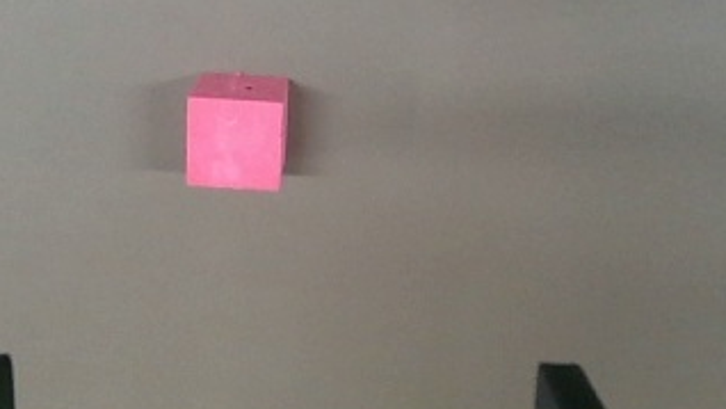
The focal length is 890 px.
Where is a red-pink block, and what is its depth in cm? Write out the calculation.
Pixel: (236, 113)
Edges: (233, 188), (239, 74)
Size in pixels = sqrt((239 - 233)^2 + (188 - 74)^2) = 114 px
Physical size ≈ 7.5 cm
Distance from the camera = focal length * physical size / size in pixels = 890 * 7.5 / 114 = 58.6 cm
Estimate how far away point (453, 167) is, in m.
0.619
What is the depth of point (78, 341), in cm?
65.4
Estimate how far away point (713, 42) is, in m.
0.597
